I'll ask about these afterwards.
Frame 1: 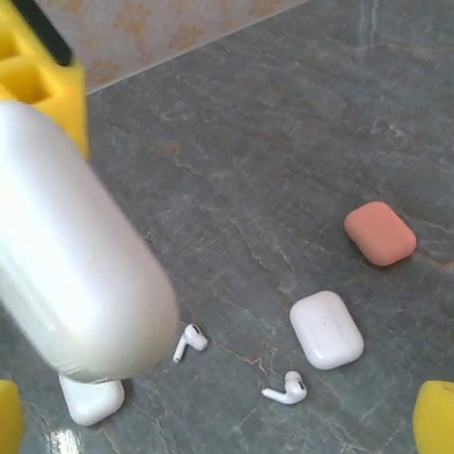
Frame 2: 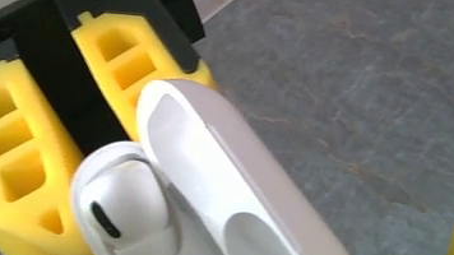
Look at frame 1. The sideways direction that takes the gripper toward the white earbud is right.
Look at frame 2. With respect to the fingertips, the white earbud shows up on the left side of the frame.
